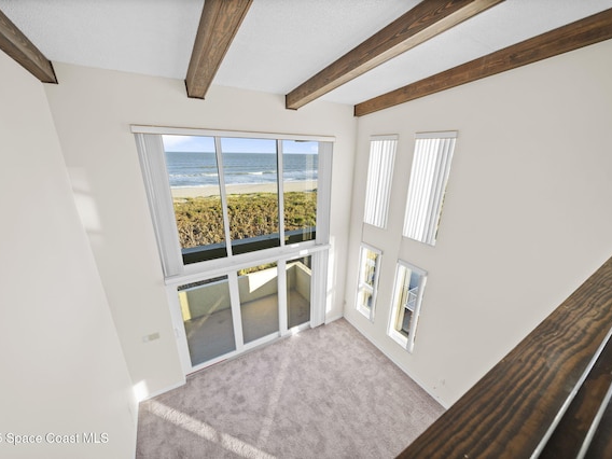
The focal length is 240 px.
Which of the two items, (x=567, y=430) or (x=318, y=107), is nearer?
(x=567, y=430)

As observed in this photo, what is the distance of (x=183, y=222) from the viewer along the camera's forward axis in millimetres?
3096

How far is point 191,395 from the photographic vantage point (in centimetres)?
330

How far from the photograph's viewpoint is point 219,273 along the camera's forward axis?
10.8ft

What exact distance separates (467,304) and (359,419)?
77.3 inches

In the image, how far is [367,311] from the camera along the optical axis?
4.35 metres

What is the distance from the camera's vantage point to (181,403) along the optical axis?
3203 millimetres

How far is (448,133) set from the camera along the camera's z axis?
104 inches

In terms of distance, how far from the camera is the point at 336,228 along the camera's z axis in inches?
167

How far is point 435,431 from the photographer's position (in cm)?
37

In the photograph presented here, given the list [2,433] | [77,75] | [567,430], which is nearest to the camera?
[567,430]

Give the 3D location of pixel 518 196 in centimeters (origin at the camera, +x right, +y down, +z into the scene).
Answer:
(197, -30, 220)

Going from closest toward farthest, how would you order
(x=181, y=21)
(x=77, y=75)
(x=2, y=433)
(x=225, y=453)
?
(x=2, y=433), (x=181, y=21), (x=77, y=75), (x=225, y=453)

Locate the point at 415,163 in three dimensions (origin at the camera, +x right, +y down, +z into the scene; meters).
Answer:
(1.43, -0.86, 3.10)

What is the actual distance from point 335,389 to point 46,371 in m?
3.13

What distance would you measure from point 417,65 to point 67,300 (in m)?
3.63

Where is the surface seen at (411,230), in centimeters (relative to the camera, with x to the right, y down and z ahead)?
(145, 1, 328)

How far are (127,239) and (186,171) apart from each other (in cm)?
102

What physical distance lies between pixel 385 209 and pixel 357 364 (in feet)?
8.16

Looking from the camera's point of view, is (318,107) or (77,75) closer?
(77,75)

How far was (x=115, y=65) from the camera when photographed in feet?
7.21

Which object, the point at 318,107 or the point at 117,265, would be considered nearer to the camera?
the point at 117,265

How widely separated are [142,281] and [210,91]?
94.0 inches
